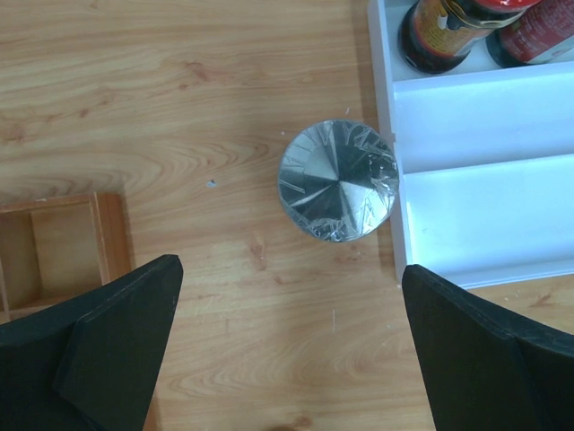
1. Should the end effector go left or right so it's aligned with the red-capped jar at pixel (445, 24)?
My answer: right.
2. Find the left/right offset of the wooden organizer at pixel (4, 259) relative to the tips of the gripper.
241 millimetres left.
3. How far does the arm still need to advance before the fingertips are even with the red-capped jar at pixel (445, 24)?
206 millimetres or so.
